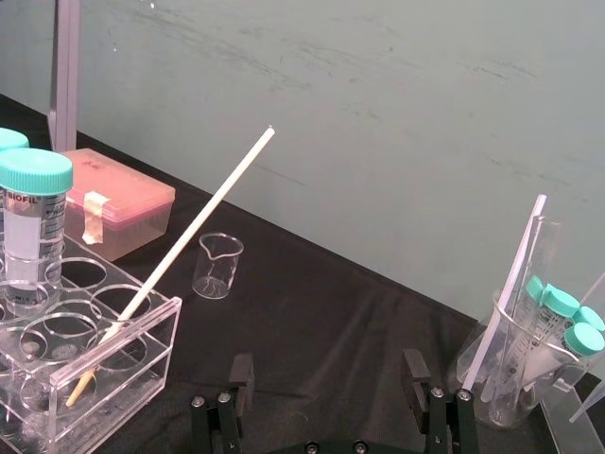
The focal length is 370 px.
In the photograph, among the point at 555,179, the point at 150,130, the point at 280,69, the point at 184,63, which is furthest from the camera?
the point at 150,130

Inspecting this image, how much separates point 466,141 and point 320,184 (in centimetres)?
28.4

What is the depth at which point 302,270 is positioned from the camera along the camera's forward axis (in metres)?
0.435

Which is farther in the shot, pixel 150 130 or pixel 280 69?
pixel 150 130

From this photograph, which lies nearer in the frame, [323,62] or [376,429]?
[376,429]

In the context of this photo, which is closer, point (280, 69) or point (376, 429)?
point (376, 429)

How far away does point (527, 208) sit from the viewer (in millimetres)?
655

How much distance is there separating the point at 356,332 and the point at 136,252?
0.230m

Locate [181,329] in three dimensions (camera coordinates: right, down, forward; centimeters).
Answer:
(-10.0, 7.7, 29.7)

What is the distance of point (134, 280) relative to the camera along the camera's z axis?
224 mm

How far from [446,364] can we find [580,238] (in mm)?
455

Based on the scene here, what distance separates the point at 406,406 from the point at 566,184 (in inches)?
20.94

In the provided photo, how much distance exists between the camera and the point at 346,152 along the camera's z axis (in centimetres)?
72.9

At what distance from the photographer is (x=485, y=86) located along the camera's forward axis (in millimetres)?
618

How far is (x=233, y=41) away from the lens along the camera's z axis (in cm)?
72.9

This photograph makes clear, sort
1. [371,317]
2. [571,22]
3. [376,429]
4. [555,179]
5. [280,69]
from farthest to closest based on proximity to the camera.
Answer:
[280,69] → [555,179] → [571,22] → [371,317] → [376,429]

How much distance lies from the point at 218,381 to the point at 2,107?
58.1 cm

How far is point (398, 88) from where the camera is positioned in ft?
2.171

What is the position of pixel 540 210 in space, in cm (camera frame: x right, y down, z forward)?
(20.4, -2.0, 32.2)

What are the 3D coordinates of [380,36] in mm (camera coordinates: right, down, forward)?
(129, -343, 644)

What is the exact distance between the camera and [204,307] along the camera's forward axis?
327 millimetres

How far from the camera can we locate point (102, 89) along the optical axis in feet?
2.834

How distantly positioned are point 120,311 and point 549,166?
67.3 cm
